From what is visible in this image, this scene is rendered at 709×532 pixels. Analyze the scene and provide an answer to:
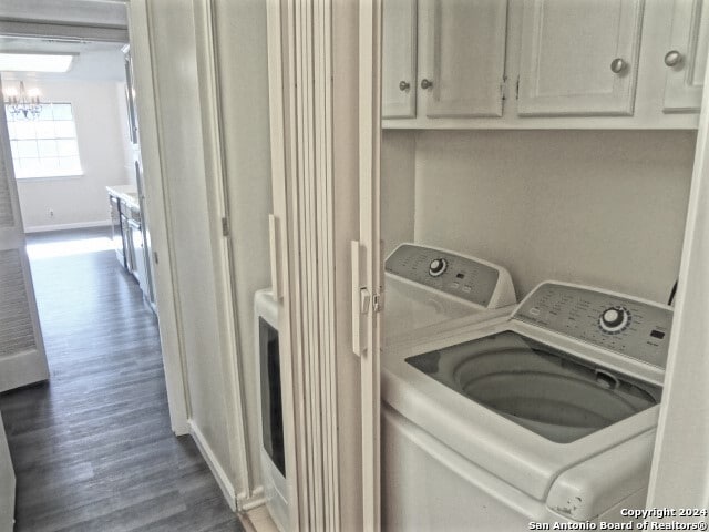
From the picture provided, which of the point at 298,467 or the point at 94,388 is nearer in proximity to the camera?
the point at 298,467

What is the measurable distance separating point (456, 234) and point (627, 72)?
105 centimetres

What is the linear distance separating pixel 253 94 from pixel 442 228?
901mm

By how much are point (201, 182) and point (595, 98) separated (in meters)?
1.30

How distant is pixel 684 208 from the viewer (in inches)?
54.6

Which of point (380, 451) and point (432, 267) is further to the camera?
point (432, 267)

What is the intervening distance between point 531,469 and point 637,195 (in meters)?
0.90

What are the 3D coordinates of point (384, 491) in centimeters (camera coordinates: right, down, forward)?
(8, 57, 137)

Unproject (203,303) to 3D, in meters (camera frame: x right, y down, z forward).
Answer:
(-0.60, 0.15, 2.18)

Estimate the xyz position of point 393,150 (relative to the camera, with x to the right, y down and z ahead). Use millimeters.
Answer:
(163, -479, 2260)

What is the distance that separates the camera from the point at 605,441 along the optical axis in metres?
1.03

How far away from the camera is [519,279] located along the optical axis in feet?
6.20

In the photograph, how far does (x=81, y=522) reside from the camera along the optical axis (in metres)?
2.10

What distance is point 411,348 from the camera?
1.44 metres

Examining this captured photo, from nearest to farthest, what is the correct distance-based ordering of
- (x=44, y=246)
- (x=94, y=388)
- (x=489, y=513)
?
(x=489, y=513) < (x=94, y=388) < (x=44, y=246)

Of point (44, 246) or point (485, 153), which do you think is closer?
point (485, 153)

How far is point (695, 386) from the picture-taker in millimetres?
640

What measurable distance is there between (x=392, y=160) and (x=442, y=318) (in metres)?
0.84

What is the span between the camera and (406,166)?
7.50 ft

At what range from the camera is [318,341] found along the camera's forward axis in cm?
126

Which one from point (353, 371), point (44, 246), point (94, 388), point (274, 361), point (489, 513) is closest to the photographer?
point (489, 513)

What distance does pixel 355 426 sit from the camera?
1.27 meters

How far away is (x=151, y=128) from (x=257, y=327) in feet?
3.49
